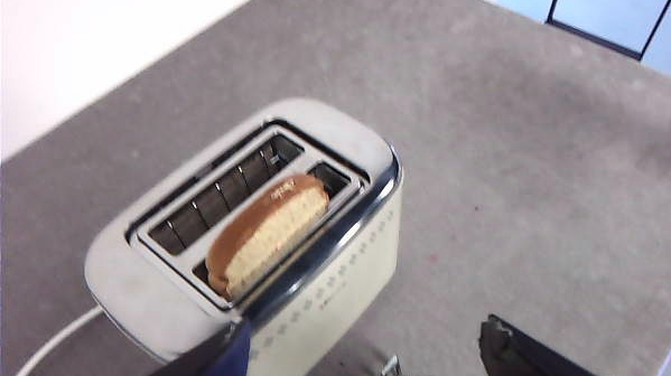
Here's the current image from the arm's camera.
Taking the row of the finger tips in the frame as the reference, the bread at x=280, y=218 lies above it.
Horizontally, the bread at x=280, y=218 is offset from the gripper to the left.
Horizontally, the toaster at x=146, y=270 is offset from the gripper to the left.
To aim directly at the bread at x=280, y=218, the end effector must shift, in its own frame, down.
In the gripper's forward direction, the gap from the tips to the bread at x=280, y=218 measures 22.1 cm.
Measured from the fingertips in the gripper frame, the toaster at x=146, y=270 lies 16.2 cm left, 8.7 cm down and 22.7 cm forward.
